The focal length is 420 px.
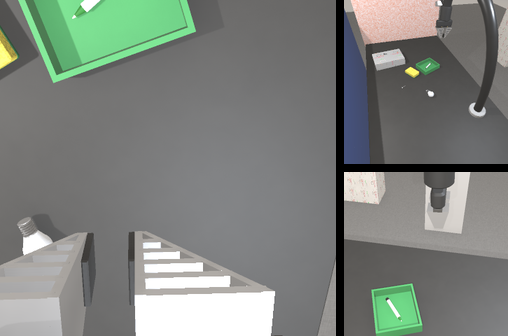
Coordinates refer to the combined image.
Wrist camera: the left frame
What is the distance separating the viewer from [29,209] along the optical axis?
46.8 cm

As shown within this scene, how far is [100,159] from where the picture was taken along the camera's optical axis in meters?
0.45

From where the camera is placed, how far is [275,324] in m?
0.53

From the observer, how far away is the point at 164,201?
466 mm

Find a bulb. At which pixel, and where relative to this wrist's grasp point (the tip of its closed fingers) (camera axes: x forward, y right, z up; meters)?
[32,236], offset (0.295, -0.129, -0.043)

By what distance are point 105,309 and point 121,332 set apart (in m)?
0.04

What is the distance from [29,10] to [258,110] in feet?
0.79

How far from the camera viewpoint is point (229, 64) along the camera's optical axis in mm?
412

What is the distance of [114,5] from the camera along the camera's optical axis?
1.273ft

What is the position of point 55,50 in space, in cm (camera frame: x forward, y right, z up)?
(40.1, -11.0, 11.6)

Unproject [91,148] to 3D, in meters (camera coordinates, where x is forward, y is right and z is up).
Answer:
(0.442, -0.082, 0.021)

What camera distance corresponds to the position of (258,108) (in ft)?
1.41

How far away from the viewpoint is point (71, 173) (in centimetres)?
45.2
